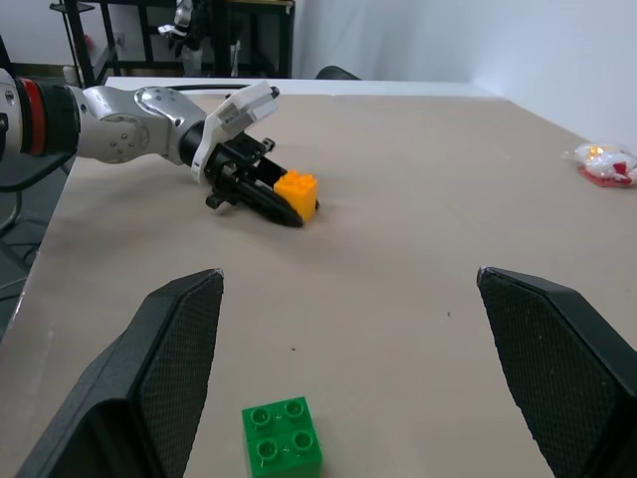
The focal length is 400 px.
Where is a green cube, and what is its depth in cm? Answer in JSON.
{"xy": [282, 442], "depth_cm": 17.2}
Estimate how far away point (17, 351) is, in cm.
23.7
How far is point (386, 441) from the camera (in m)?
0.209
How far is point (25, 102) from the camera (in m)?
0.302
